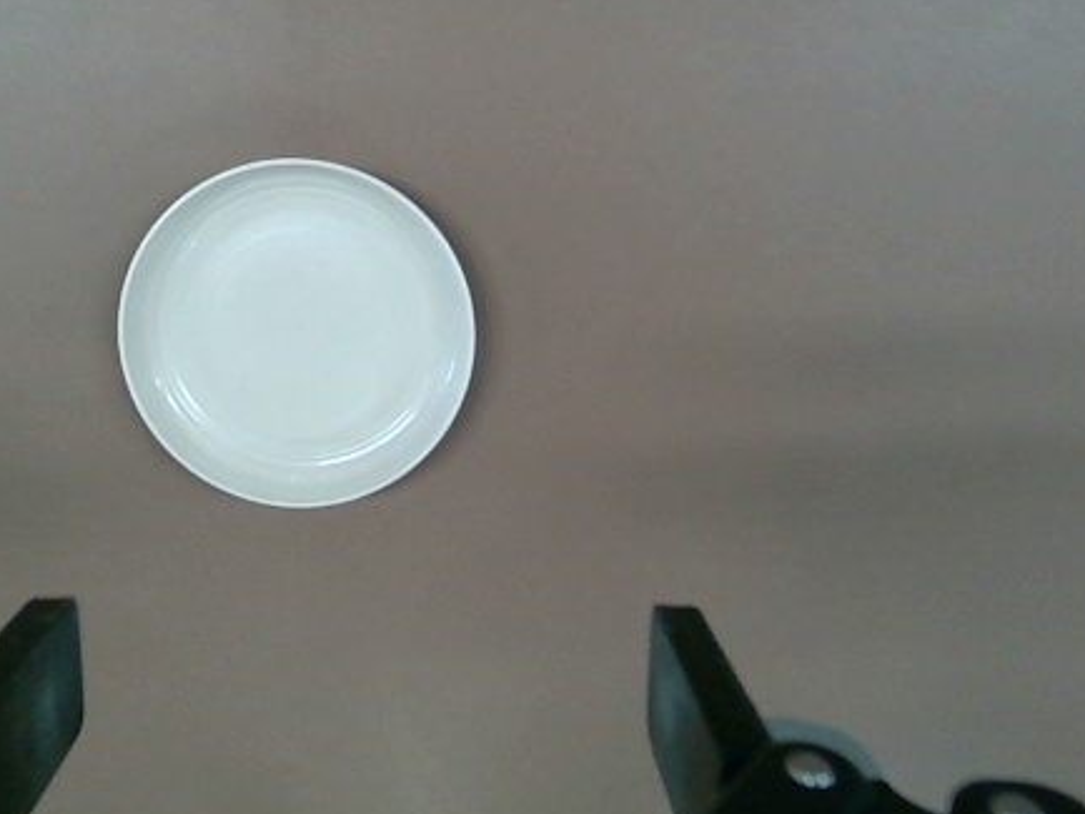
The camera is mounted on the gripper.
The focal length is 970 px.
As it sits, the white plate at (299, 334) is 0.8 inches tall.
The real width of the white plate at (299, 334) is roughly 7.8 inches.
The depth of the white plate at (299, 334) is 22.0 inches.
